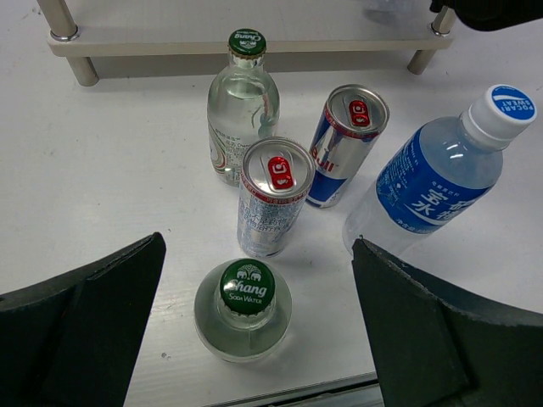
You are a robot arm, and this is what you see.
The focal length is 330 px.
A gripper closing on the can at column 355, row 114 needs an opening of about 48 millimeters.
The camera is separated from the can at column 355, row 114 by 262 millimeters.
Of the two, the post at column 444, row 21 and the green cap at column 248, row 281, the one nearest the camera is the green cap.
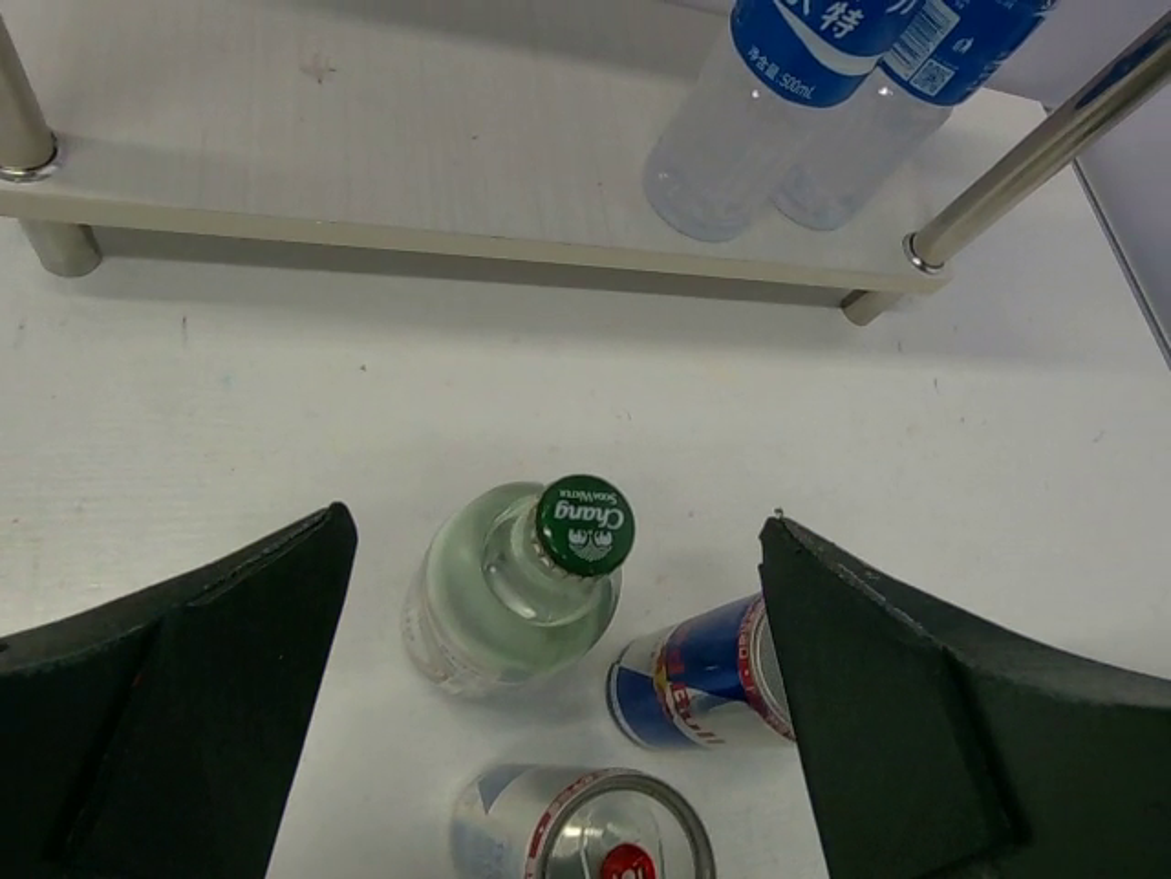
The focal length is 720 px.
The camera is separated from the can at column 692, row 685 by 256 millimeters.
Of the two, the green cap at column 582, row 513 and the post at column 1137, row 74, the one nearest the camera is the green cap.
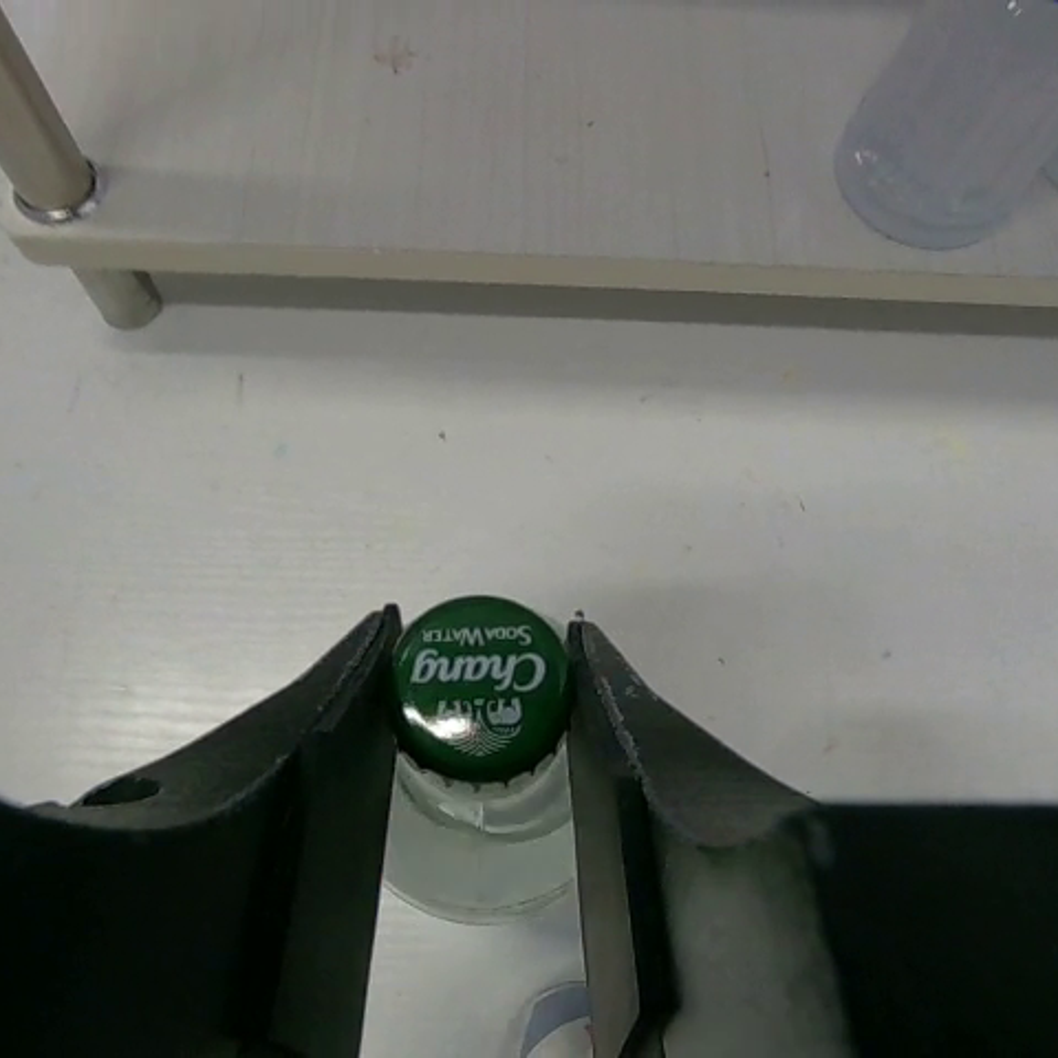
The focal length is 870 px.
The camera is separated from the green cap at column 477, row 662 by 119 millimeters.
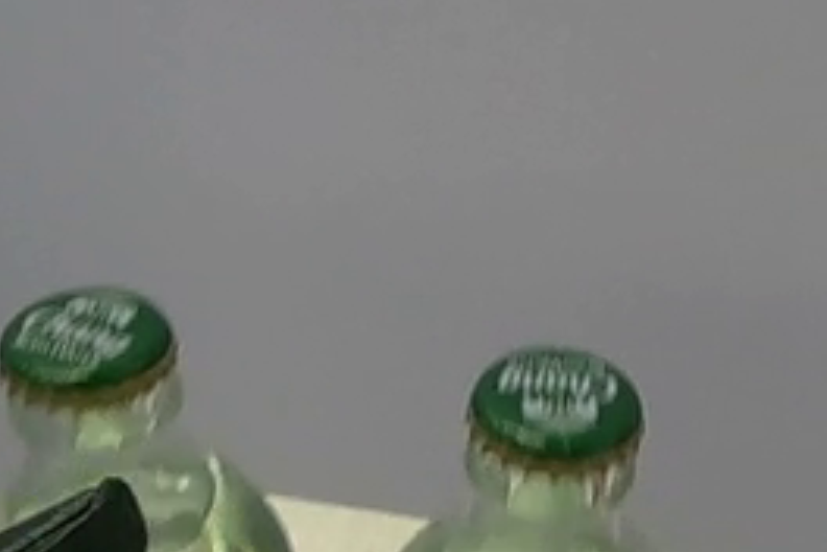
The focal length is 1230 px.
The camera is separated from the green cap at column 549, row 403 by 188 millimeters.
